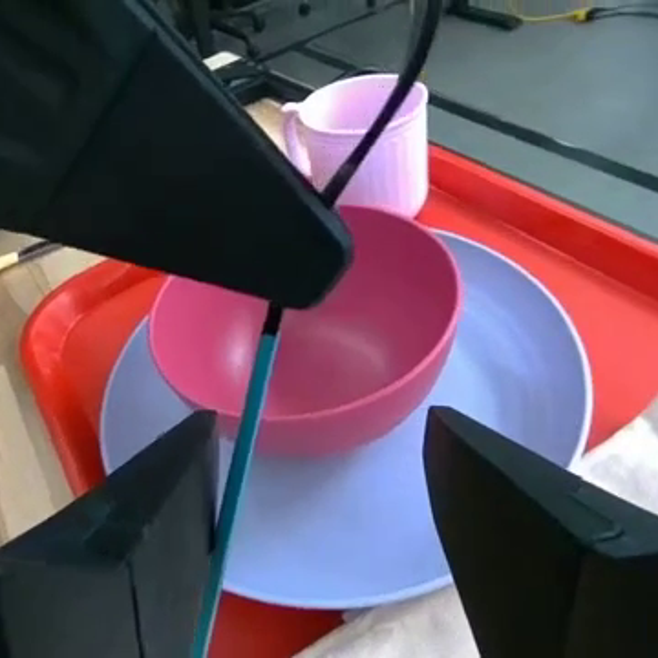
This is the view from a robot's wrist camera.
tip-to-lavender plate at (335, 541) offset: right by 0.9 in, down by 5.2 in, forward by 5.0 in
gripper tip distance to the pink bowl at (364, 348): 8.8 in
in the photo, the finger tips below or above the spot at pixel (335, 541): above
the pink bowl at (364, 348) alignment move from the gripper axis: right by 1.8 in, down by 2.7 in
